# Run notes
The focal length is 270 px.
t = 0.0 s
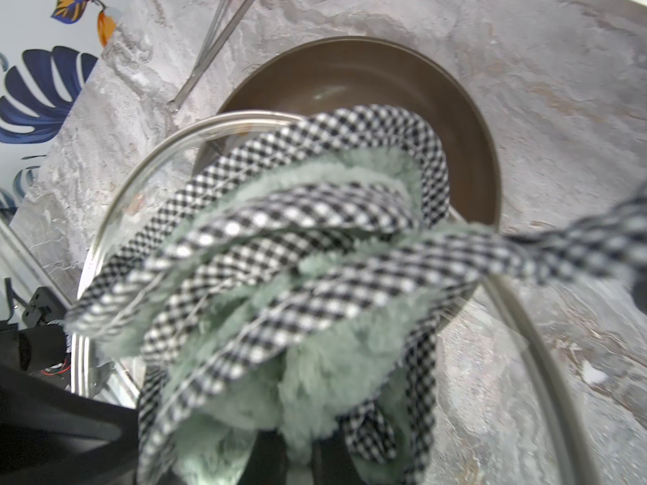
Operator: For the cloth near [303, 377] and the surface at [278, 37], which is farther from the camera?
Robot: the surface at [278, 37]
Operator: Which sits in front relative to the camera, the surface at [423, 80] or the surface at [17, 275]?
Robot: the surface at [423, 80]
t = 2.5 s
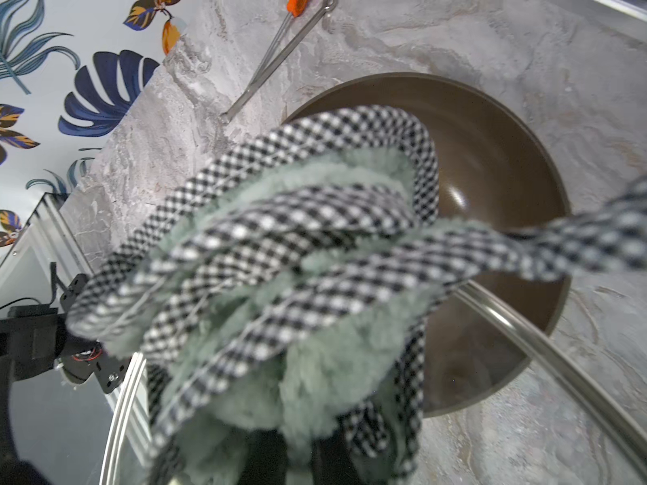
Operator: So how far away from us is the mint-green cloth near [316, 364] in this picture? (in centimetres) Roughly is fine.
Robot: 7 centimetres
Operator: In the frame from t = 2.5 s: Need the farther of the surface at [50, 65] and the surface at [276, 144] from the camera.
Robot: the surface at [50, 65]
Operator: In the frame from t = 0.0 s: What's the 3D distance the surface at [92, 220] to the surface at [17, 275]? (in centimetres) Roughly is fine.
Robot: 22 centimetres
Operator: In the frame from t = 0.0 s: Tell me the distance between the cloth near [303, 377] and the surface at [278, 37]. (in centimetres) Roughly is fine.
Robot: 44 centimetres
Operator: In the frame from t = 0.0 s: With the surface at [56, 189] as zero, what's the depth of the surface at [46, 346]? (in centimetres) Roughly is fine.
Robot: -6 centimetres
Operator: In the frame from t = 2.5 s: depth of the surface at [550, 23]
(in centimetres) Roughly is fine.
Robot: 34 centimetres
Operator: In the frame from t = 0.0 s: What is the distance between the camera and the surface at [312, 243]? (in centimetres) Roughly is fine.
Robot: 7 centimetres
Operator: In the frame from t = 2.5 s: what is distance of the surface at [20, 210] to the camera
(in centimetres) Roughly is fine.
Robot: 55 centimetres
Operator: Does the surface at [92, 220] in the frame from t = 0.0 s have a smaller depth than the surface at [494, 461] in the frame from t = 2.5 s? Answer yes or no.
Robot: no
